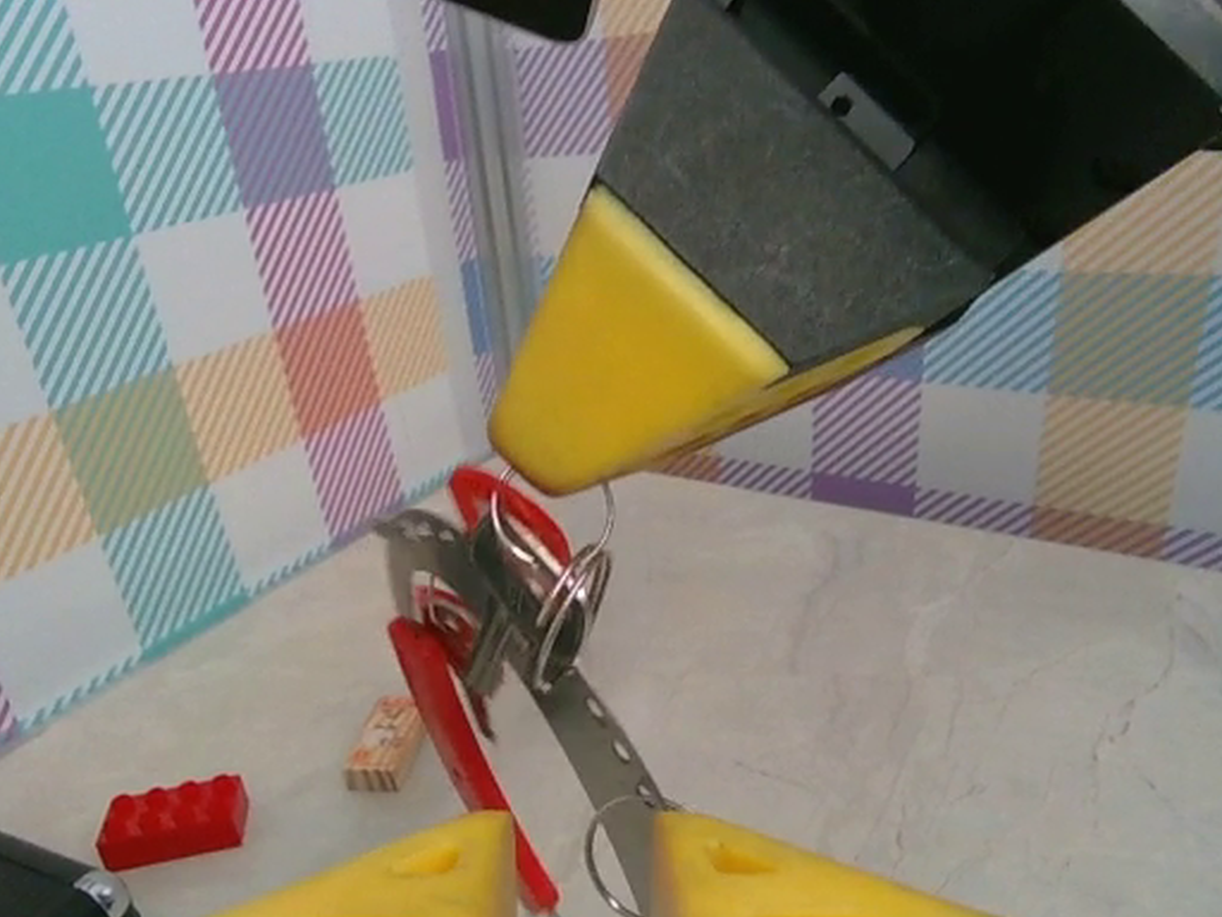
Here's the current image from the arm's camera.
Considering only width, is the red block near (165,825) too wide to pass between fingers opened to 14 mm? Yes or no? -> Yes
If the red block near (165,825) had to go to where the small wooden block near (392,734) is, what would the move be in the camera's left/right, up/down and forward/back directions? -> Right by 99 mm, up by 32 mm and forward by 51 mm
